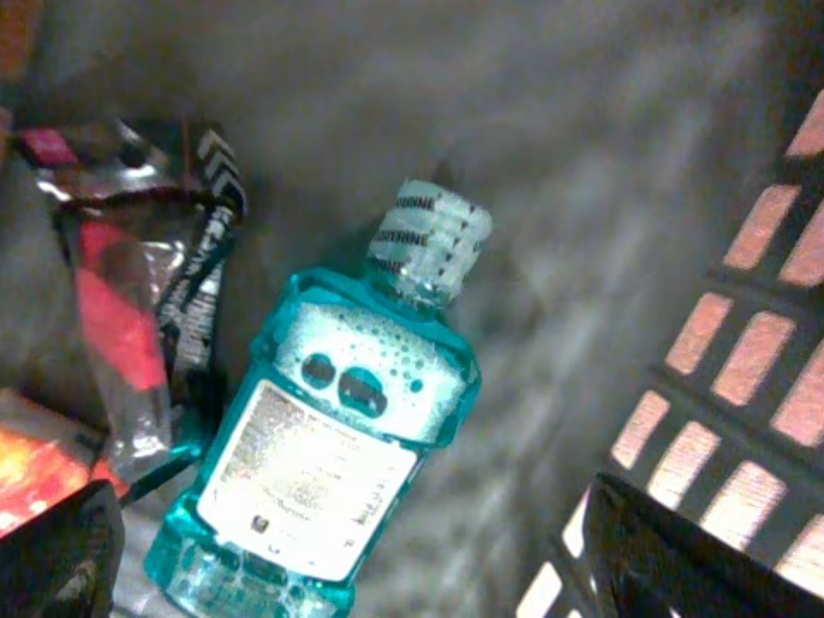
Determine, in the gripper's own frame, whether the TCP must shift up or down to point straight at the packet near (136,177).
up
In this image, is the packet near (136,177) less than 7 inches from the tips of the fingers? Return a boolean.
true
